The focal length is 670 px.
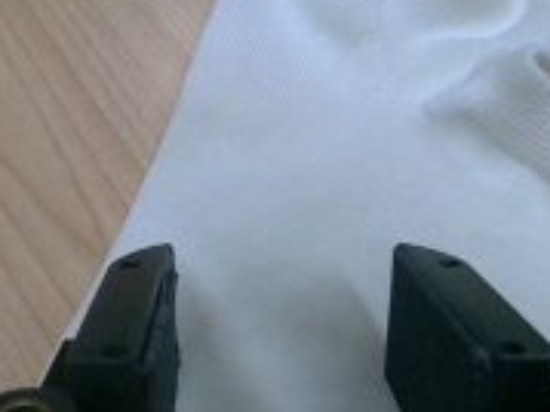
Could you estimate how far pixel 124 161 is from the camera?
12.7 cm

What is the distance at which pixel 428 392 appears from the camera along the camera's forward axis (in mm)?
79

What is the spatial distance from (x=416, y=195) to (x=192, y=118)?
47mm

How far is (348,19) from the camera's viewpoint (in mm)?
149

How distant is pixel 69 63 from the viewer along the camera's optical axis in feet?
0.451

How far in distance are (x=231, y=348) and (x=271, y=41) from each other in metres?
0.074

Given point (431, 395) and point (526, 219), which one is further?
point (526, 219)

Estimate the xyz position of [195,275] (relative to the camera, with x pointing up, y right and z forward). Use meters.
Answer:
(-0.010, -0.012, 0.099)

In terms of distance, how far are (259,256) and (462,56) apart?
0.073 meters

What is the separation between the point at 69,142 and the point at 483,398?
92mm

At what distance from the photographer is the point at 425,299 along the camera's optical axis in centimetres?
8.1

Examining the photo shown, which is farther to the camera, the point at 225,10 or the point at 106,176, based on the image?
the point at 225,10

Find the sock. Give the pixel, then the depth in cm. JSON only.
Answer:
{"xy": [379, 115], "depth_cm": 13.7}

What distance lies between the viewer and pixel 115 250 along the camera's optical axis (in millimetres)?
118

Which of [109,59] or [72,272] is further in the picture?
[109,59]

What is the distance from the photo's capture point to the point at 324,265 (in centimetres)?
10.3

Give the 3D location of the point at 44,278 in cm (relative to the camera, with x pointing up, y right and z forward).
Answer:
(-1.3, -4.0, 11.4)

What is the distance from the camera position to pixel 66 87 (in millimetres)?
134
